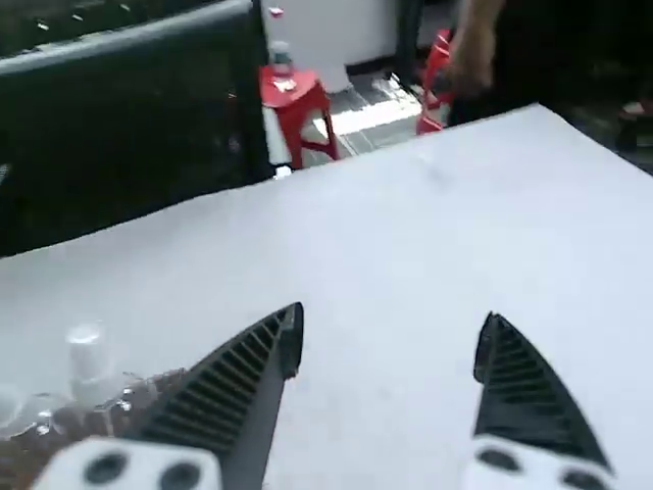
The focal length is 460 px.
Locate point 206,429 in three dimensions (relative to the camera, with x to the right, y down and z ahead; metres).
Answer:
(-0.024, 0.034, 0.085)

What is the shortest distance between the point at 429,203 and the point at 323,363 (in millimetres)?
194

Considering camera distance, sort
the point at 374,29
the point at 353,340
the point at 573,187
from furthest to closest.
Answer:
the point at 374,29, the point at 573,187, the point at 353,340

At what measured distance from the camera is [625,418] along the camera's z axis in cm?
29.8

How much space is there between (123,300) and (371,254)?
222 millimetres

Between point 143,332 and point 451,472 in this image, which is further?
point 143,332

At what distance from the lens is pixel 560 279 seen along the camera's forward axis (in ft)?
1.240

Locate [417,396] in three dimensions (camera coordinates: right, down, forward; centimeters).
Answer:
(5.7, 10.5, 32.1)

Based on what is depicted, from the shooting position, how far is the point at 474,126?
52.9 cm

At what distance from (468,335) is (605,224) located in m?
0.179

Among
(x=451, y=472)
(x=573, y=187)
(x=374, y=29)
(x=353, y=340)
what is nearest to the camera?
(x=451, y=472)

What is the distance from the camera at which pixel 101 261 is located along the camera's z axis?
0.438 metres

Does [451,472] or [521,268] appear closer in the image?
[451,472]

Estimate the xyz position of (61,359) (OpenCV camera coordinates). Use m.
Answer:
(-0.219, 0.091, 0.368)

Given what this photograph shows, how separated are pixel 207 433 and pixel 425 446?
0.814ft

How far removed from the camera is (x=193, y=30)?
43.3cm

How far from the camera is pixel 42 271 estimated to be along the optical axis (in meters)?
0.436

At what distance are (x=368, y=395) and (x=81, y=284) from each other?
0.281 meters

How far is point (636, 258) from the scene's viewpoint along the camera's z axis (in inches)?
15.24

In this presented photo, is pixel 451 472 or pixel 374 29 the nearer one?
pixel 451 472

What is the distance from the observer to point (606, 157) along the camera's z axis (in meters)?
0.478

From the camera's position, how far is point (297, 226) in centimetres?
44.7

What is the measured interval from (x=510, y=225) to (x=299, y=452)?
0.879ft
